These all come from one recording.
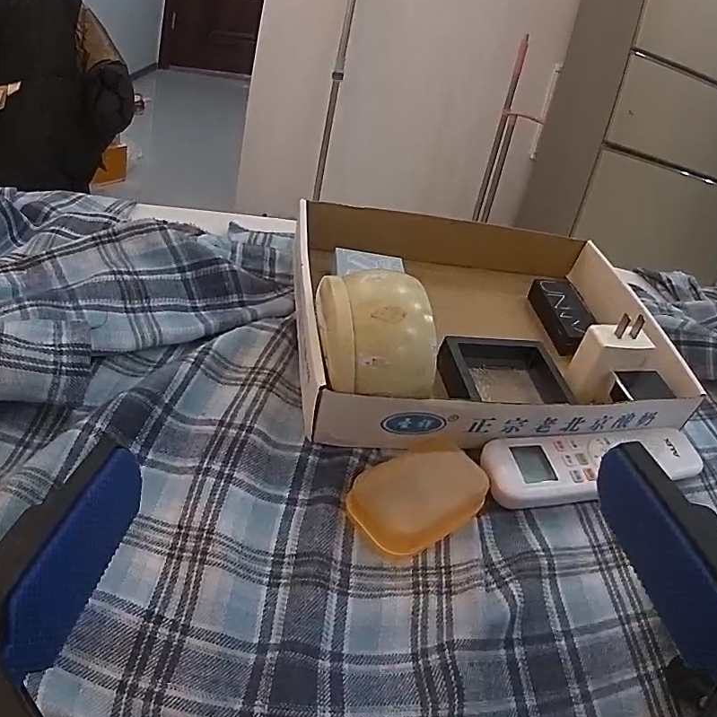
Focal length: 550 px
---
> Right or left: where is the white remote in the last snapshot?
right
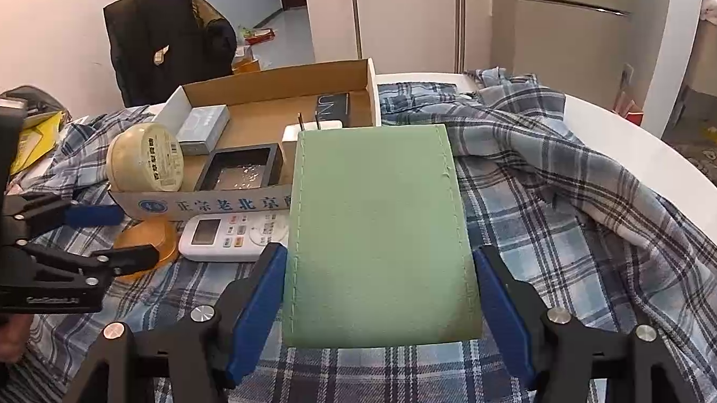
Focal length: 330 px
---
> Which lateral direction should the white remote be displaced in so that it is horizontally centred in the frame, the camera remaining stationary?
right
